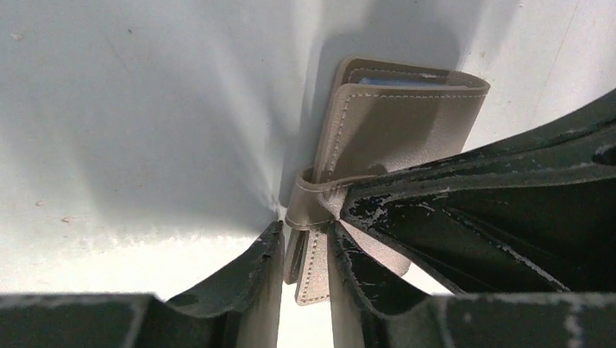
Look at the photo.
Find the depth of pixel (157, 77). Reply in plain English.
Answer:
It's about 98 millimetres away.
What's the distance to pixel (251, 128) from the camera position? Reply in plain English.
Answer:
Around 122 millimetres.
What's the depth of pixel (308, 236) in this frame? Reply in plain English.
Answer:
The depth is 146 millimetres.
